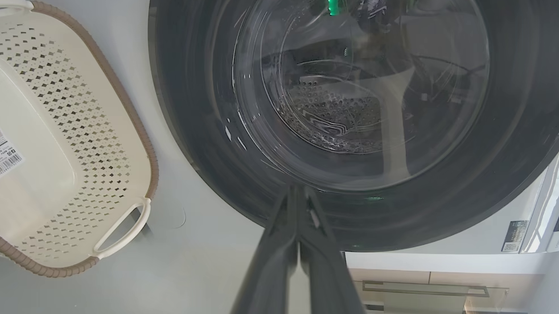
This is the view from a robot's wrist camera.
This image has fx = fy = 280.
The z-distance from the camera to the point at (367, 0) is 34 centimetres.
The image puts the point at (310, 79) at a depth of 40 centimetres.
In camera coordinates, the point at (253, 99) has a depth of 42 centimetres.
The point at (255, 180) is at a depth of 43 centimetres.
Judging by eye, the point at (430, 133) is 39 centimetres from the camera.
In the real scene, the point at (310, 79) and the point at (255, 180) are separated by 17 centimetres, point to point.
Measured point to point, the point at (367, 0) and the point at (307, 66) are 11 centimetres apart.
